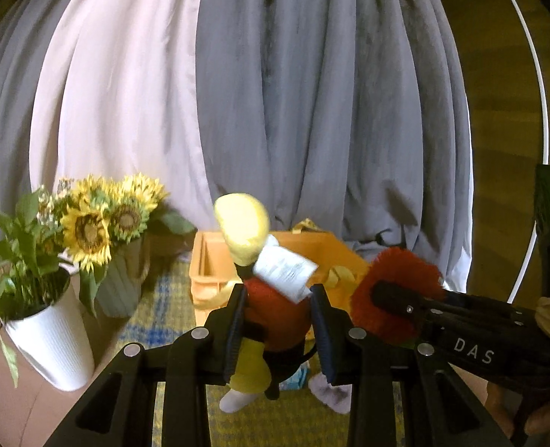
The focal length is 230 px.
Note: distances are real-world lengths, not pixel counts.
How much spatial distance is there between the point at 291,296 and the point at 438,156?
513mm

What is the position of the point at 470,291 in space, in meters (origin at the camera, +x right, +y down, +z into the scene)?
(0.533, 0.180, 0.444)

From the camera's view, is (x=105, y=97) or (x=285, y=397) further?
(x=105, y=97)

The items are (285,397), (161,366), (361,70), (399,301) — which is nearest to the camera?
(161,366)

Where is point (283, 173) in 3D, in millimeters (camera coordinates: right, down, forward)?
(19, -110, 500)

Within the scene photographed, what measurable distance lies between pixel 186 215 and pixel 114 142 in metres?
0.244

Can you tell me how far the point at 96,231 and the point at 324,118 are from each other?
46.7 cm

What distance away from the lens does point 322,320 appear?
0.298ft

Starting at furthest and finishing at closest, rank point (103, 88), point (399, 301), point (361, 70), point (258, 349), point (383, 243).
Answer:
1. point (383, 243)
2. point (361, 70)
3. point (103, 88)
4. point (399, 301)
5. point (258, 349)

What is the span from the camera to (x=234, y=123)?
1.424ft

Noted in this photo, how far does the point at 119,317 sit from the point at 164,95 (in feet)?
1.505

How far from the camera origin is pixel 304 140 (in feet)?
1.621

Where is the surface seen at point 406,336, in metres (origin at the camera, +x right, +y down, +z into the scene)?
(0.090, 0.076, 0.125)

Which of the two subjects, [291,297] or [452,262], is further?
[452,262]

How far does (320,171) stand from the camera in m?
0.491

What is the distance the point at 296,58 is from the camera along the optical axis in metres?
0.405

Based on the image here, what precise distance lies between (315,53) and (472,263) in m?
0.663

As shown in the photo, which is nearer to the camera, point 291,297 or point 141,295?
point 291,297

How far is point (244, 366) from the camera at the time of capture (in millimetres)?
97

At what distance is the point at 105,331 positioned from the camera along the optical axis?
30.7 centimetres

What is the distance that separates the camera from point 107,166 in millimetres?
393

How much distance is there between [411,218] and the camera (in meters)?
0.510

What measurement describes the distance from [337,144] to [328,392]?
0.460 m
